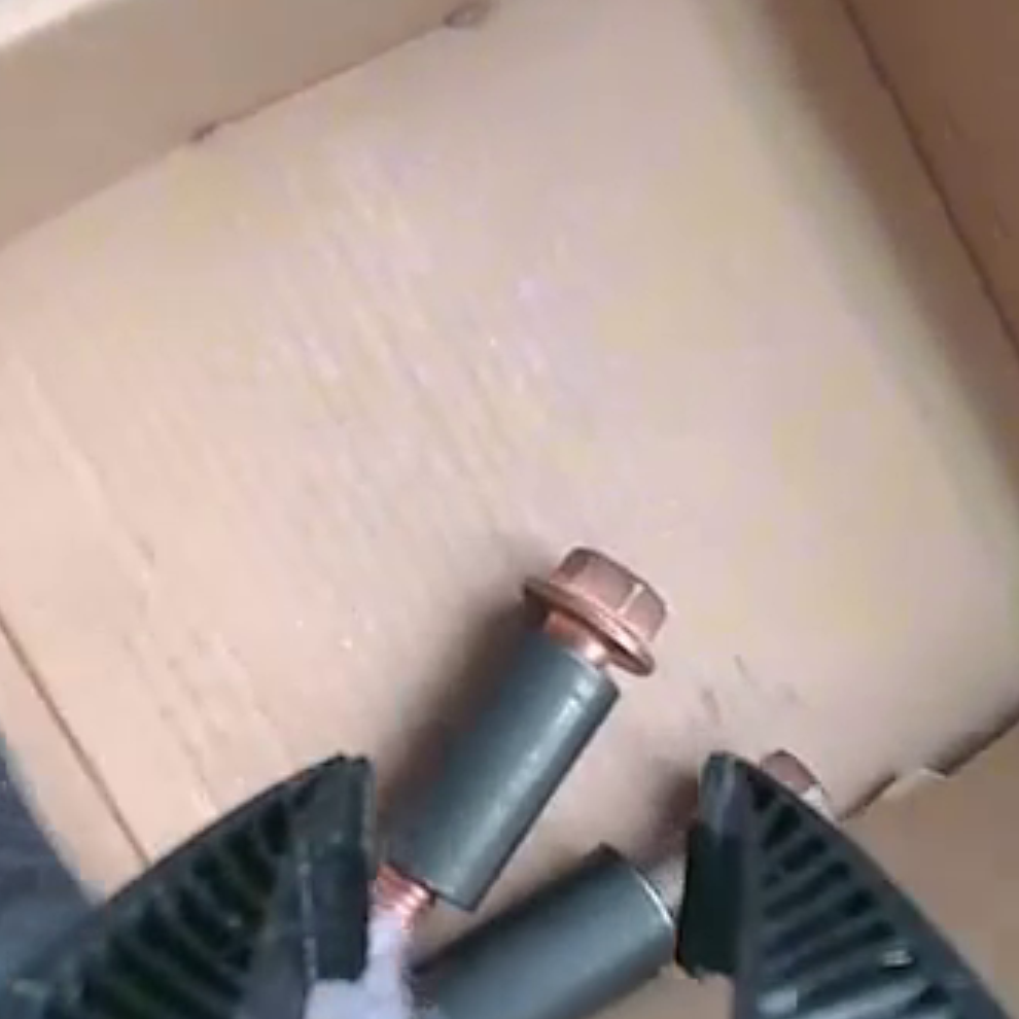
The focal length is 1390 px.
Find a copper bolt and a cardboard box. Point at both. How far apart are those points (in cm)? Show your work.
Copper bolt: pixel (597, 609), depth ≈ 18.2 cm
Cardboard box: pixel (714, 186), depth ≈ 20.8 cm
Difference across the image ≈ 6.5 cm
Depth difference = 20.8 - 18.2 = 2.6 cm
Total distance = sqrt(difference across the image^2 + depth difference^2) = sqrt(6.5^2 + 2.6^2) = 7.0 cm
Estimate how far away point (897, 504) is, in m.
0.214
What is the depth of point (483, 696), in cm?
18.7
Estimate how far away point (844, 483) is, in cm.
21.2
